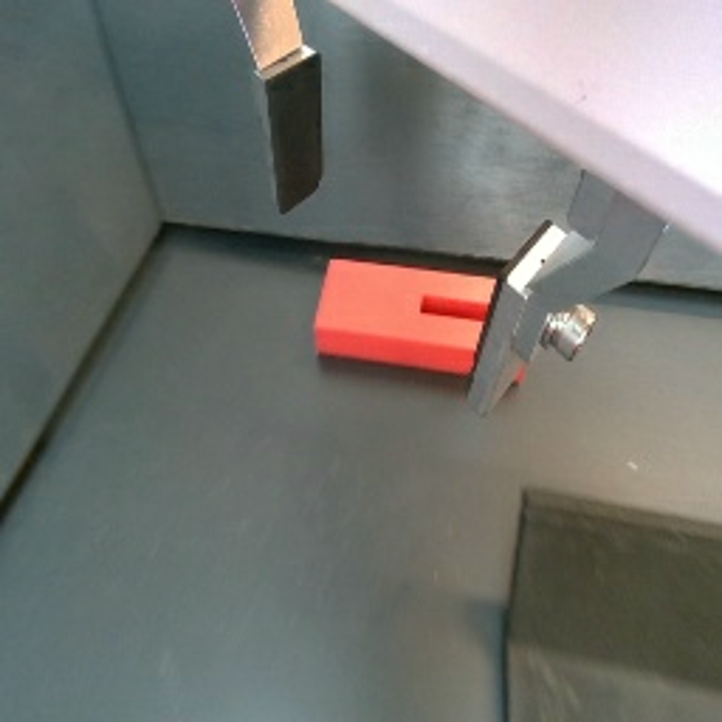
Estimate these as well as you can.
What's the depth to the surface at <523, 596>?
0.146 metres
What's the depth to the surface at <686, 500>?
0.179 metres
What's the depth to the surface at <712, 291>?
0.230 metres
